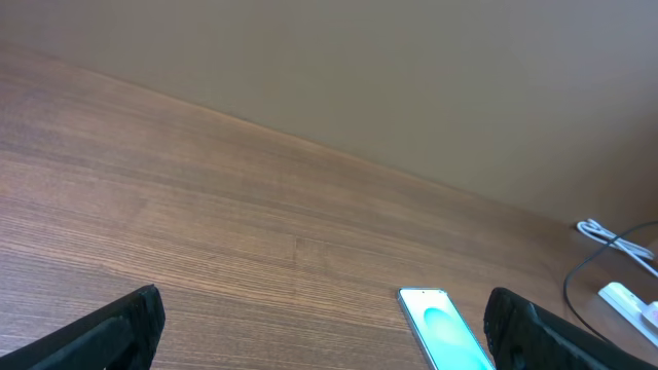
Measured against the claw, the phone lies right.
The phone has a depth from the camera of 0.326 m.
